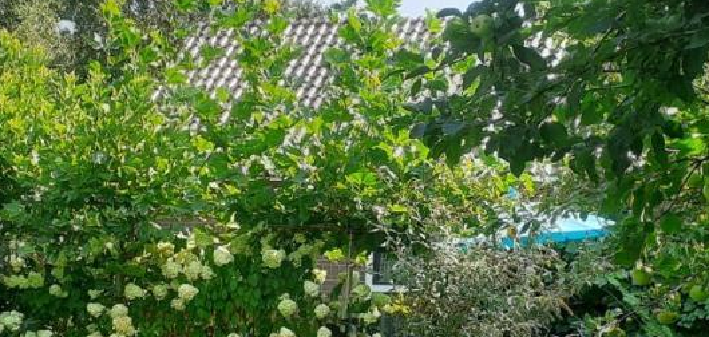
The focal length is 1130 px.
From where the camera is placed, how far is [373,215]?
306 inches

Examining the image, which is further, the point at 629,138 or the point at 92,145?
the point at 92,145

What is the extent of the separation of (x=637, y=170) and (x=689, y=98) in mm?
404

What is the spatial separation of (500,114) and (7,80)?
816 centimetres

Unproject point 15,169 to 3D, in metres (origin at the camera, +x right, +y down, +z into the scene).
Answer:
(-2.64, 0.01, 8.98)

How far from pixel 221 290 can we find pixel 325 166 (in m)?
1.48

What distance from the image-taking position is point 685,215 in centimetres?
329

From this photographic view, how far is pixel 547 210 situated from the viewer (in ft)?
16.5

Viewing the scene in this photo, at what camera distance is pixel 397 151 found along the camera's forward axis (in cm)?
800

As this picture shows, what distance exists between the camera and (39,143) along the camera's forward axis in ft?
29.0

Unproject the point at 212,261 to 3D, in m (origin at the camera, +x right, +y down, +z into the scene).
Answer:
(-1.04, 0.68, 8.31)

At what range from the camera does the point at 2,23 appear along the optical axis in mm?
22764

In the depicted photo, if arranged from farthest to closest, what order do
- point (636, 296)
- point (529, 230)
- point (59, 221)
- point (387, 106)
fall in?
1. point (59, 221)
2. point (387, 106)
3. point (529, 230)
4. point (636, 296)

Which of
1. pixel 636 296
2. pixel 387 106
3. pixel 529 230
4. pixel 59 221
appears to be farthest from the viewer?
pixel 59 221

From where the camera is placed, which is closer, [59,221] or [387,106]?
[387,106]

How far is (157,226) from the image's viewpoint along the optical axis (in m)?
8.39

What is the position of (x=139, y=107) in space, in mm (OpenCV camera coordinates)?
(-1518, -430, 8115)

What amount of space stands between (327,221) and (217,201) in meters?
0.80

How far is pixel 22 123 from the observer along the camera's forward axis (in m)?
8.94

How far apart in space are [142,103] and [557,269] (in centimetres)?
319

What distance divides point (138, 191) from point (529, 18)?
641 cm

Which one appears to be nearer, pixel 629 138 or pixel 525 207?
pixel 629 138

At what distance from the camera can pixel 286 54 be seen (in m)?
7.58
